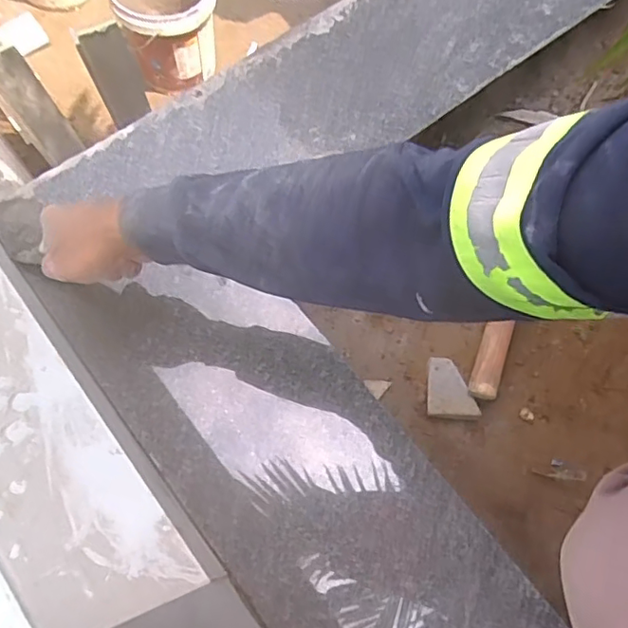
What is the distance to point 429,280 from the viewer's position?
1.052ft

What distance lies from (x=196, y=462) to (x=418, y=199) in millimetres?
334

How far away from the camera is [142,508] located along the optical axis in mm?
430

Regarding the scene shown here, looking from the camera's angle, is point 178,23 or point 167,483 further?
point 178,23

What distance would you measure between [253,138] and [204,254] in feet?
0.986

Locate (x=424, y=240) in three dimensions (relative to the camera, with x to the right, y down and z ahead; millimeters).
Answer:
(61, -40, 308)

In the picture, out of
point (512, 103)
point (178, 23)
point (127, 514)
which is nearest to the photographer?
point (127, 514)

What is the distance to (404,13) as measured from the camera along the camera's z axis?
2.365ft

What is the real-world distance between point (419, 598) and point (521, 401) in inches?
10.47

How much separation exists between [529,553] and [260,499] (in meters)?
0.293

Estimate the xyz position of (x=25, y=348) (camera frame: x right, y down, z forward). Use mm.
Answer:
(-243, 29, 478)

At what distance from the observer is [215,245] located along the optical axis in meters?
0.389

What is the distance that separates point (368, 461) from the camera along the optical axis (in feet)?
1.701

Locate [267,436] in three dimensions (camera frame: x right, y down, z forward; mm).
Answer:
(-43, 115, 526)

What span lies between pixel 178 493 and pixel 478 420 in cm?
34.1

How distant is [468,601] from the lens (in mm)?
470

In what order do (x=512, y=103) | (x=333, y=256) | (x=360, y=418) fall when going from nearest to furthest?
(x=333, y=256), (x=360, y=418), (x=512, y=103)

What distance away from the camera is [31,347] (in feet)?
1.568

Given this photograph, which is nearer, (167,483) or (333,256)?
(333,256)

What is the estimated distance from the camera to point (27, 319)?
491 mm

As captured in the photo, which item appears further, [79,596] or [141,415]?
[141,415]

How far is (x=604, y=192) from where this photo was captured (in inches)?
8.62

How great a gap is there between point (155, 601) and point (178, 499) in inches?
4.24
